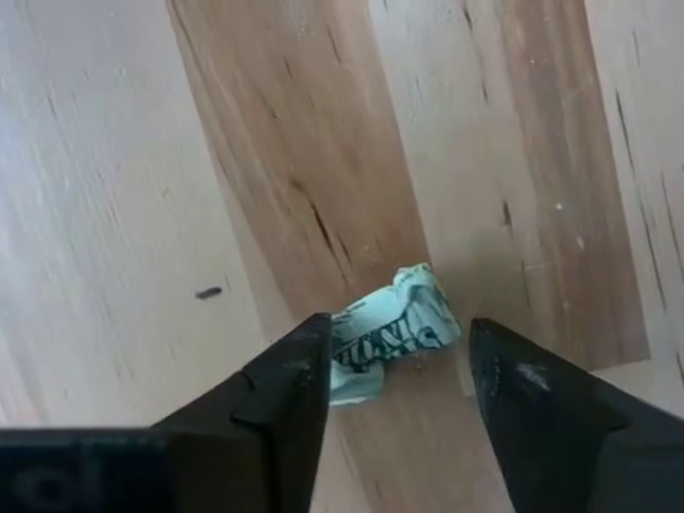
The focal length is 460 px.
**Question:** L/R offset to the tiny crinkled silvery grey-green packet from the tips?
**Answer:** Left: 0.3cm.

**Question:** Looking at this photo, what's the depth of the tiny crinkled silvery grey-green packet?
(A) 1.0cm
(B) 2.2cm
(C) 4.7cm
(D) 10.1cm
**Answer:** (D) 10.1cm

